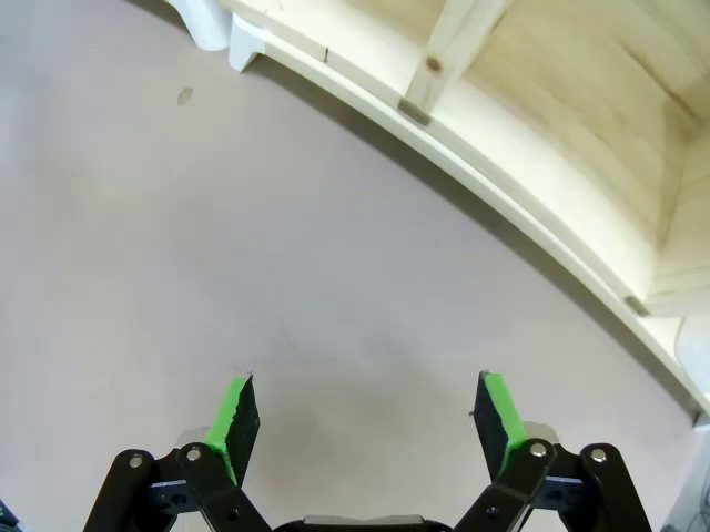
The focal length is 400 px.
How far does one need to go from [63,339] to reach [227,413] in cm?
20.3

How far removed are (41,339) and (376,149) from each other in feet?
0.923

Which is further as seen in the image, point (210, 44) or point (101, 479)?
point (210, 44)

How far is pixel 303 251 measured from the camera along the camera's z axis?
258 millimetres

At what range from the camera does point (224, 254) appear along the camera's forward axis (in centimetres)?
25.1

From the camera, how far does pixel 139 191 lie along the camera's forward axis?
250mm

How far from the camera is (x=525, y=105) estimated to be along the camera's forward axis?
22.0cm

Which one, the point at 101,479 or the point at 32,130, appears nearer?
the point at 101,479

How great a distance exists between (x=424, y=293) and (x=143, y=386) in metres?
0.197

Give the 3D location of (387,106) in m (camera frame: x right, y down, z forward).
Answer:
(0.019, -0.098, 0.221)

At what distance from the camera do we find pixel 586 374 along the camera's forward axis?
0.273 meters

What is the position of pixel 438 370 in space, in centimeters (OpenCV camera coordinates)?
(5.5, 6.4, 25.8)

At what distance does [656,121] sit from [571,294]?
0.159 meters

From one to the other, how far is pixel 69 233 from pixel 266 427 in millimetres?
197

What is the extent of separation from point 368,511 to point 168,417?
0.147 metres

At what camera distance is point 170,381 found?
9.22 inches

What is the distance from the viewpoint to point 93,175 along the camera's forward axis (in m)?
0.247

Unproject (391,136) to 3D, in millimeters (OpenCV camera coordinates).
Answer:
(26, -100, 278)

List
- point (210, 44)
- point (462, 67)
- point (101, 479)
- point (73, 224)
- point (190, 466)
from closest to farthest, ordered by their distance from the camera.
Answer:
1. point (190, 466)
2. point (462, 67)
3. point (101, 479)
4. point (73, 224)
5. point (210, 44)

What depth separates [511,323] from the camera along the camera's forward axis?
0.886ft

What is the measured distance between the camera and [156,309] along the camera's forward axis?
24.0 centimetres

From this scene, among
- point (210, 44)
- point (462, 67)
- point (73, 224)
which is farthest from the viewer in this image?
point (210, 44)

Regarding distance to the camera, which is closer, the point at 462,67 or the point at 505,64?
the point at 462,67
